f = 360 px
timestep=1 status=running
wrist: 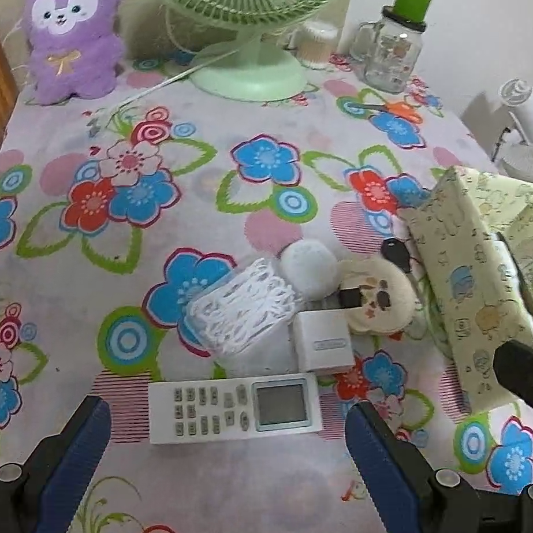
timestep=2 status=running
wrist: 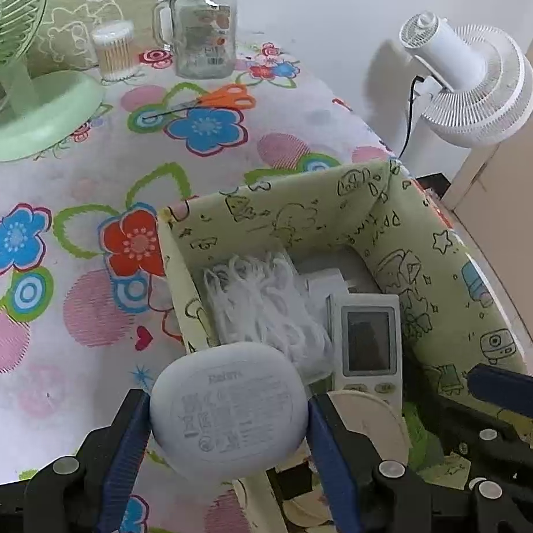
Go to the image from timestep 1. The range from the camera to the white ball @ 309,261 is 29 cm.
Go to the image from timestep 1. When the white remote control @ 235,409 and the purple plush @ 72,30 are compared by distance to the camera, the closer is the white remote control.
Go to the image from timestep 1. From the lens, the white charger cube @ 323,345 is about 25 cm away.
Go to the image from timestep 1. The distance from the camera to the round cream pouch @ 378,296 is 29 cm.
